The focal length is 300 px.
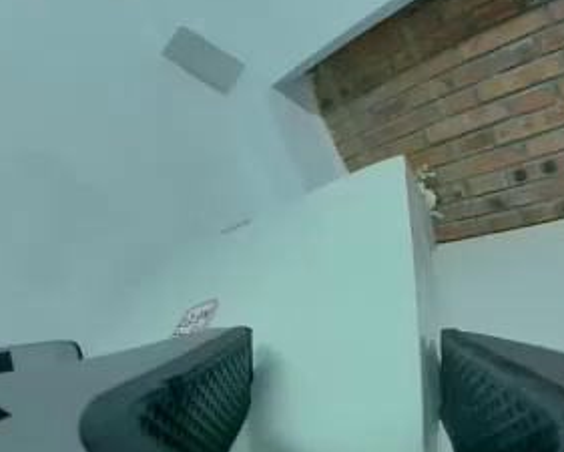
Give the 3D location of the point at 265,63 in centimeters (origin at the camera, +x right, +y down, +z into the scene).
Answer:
(-6.1, -48.9, 84.6)

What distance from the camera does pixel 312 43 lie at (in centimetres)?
72.6

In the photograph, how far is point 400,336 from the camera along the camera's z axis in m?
0.086

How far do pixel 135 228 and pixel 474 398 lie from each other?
2.610ft

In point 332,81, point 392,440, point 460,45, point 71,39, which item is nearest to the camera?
point 392,440

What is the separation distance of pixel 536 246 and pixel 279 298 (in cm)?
78.1

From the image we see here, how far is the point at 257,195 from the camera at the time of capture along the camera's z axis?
3.157 feet

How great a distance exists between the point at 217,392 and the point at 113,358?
0.030 meters

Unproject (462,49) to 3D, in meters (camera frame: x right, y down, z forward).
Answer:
(0.460, -0.455, 0.613)

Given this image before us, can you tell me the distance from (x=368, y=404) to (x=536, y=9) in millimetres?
873

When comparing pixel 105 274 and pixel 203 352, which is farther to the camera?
pixel 105 274

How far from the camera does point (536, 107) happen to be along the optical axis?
548mm

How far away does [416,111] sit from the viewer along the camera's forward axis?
0.774 m

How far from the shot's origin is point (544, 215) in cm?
63.5

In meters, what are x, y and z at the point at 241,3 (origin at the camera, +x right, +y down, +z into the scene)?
(-0.144, -0.658, 0.774)

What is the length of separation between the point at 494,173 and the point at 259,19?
0.811 m

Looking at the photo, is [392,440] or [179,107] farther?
[179,107]

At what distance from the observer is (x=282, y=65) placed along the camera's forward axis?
820 millimetres

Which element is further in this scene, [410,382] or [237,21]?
[237,21]

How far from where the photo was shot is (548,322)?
0.428m

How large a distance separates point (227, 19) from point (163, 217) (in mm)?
631

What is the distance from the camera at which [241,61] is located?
86.9 centimetres

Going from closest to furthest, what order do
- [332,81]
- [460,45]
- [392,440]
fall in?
[392,440]
[460,45]
[332,81]
